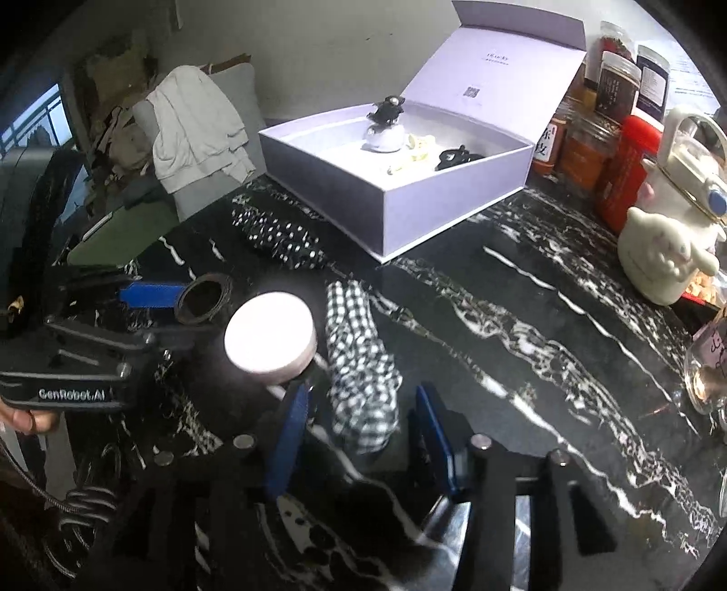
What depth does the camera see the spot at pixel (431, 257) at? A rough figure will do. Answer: 0.20 metres
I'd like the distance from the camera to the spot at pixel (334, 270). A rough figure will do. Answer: 0.20 metres
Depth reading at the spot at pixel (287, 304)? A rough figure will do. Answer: 0.15 metres
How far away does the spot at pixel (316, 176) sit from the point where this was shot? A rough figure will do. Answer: 0.21 metres
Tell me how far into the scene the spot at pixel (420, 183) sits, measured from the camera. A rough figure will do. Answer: 0.17 metres
